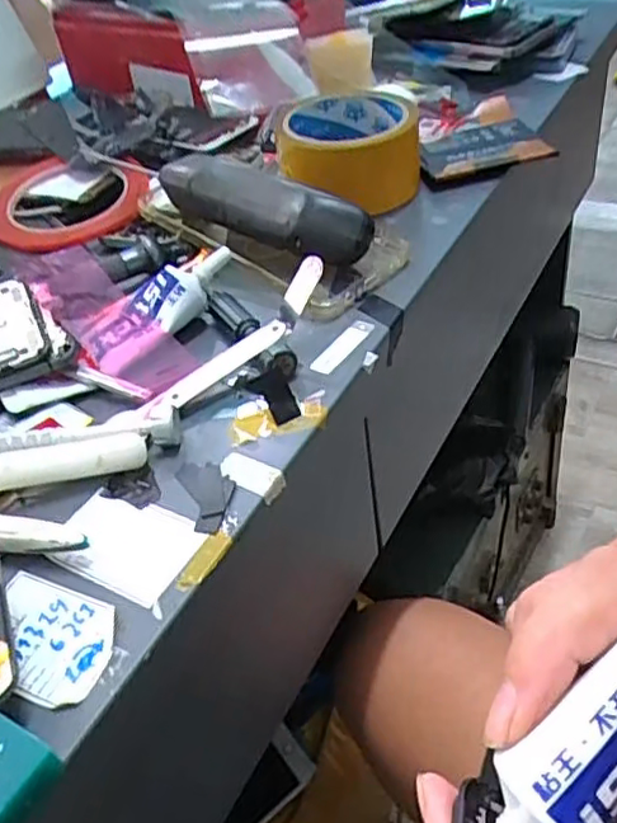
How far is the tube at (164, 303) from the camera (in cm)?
38.8
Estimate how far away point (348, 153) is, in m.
0.47
